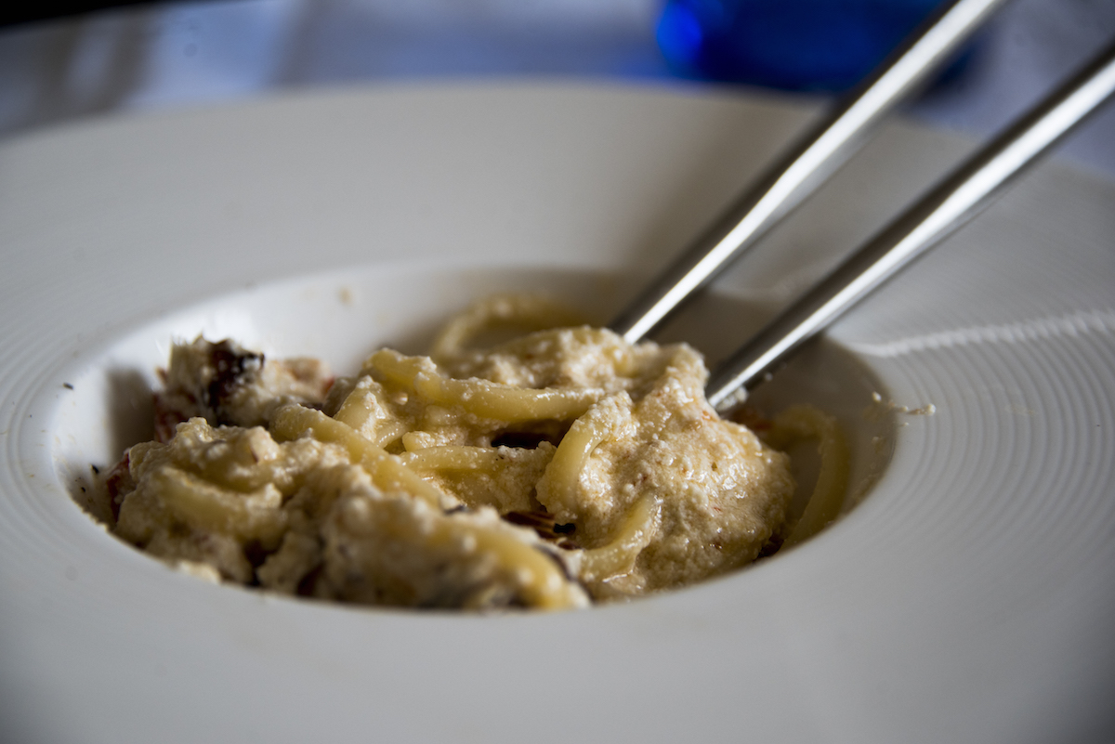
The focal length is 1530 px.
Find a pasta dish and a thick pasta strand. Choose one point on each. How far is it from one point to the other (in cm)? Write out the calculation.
Pasta dish: at (462, 469), depth ~ 23.9 cm
Thick pasta strand: at (481, 393), depth ~ 24.4 cm
Offset in the image plane ~ 1.2 cm
Depth offset = 24.4 - 23.9 = 0.5 cm
Total distance = sqrt(offset in the image plane**2 + depth offset**2) = sqrt(1.2**2 + 0.5**2) = 1.3 cm
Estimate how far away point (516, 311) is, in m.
0.300
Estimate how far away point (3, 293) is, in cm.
27.2
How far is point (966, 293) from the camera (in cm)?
27.8
